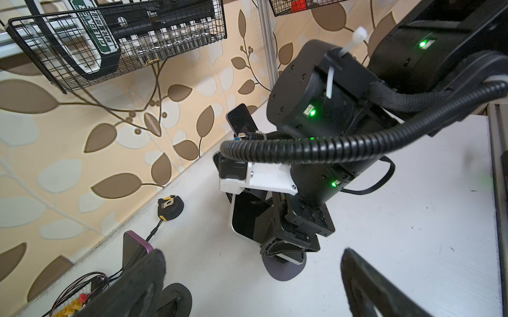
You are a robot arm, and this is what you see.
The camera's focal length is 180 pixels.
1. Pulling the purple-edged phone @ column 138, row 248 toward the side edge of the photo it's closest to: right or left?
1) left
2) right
1
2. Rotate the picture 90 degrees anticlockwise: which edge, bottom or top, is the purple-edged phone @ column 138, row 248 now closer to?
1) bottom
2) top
1
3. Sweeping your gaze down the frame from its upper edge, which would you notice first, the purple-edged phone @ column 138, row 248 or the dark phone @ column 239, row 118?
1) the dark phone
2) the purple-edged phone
1
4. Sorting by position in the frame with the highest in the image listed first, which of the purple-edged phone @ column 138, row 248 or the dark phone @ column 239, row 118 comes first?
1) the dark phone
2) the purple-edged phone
1
